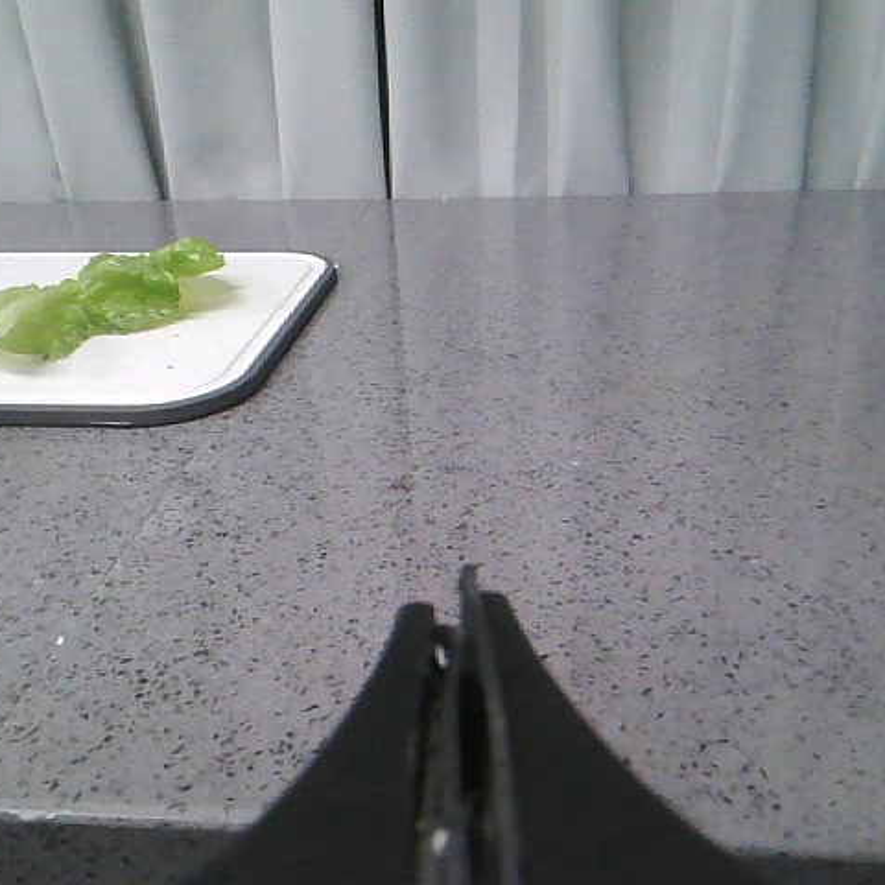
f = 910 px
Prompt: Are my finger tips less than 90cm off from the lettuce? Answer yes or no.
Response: yes

